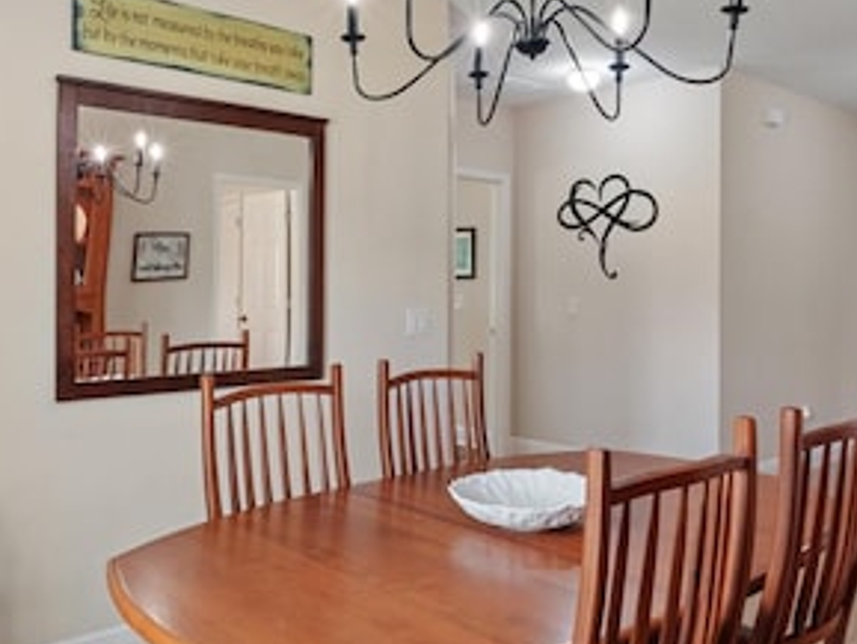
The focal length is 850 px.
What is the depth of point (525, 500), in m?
2.095
